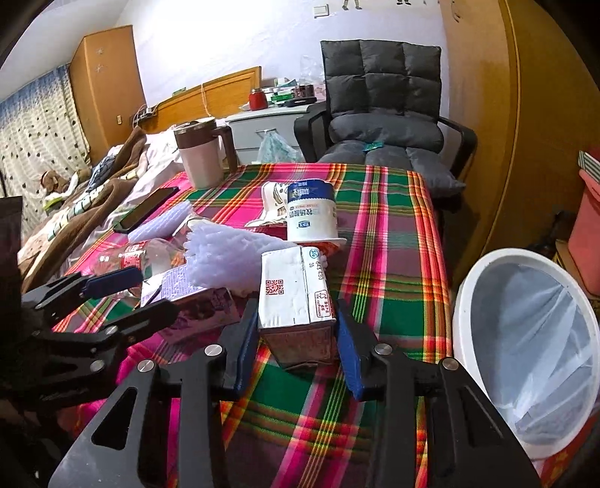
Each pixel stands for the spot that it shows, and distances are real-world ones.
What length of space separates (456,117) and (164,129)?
6.745 feet

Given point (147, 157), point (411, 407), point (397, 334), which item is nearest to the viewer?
point (411, 407)

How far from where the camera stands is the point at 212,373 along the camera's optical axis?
0.068 metres

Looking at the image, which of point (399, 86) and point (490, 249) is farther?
point (399, 86)

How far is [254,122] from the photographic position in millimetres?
867

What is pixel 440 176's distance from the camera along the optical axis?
0.455 metres

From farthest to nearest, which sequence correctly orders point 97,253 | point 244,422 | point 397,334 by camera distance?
point 97,253 → point 397,334 → point 244,422

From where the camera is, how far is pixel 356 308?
0.182 meters

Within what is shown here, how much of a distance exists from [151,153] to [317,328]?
4.938 ft

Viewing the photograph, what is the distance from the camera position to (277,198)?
11.21 inches

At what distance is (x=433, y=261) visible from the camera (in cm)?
20.5

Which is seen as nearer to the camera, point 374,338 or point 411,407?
point 411,407

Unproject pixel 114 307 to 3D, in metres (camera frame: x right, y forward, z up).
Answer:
(-0.218, 0.212, -0.072)

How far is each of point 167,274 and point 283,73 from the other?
1375 mm

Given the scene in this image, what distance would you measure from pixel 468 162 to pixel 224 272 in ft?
2.561

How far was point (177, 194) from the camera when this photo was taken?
0.432 meters

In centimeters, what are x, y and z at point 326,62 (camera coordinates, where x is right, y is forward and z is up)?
(11.1, 59.6, 64.0)

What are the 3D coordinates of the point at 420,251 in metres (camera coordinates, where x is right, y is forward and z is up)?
(0.133, 0.217, -0.003)

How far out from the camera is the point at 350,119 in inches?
27.61

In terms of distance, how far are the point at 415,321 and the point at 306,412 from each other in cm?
10.8

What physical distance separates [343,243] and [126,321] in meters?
0.177

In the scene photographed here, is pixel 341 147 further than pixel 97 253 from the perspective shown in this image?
Yes

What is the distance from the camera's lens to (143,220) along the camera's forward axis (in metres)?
0.376
